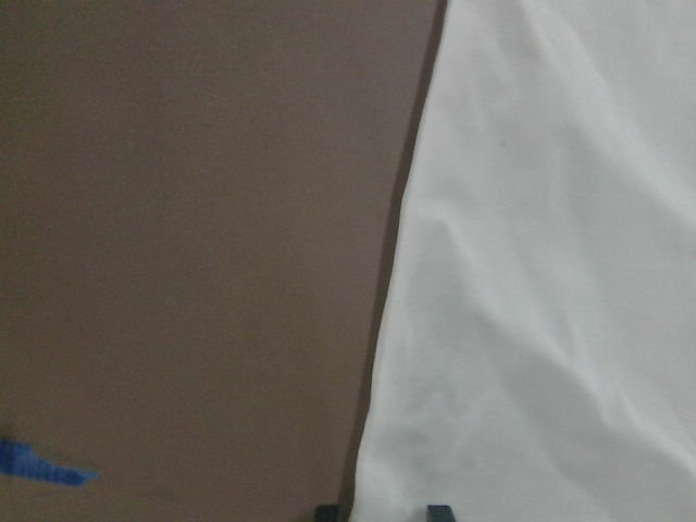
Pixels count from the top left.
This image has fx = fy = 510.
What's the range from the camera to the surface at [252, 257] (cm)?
15.2
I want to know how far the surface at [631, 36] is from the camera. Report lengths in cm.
15.9
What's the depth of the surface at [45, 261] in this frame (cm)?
14.7
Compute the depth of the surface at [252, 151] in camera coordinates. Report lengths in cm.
15.1
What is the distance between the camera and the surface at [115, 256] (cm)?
14.9
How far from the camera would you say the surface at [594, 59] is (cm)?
15.8
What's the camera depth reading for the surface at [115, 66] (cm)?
14.8
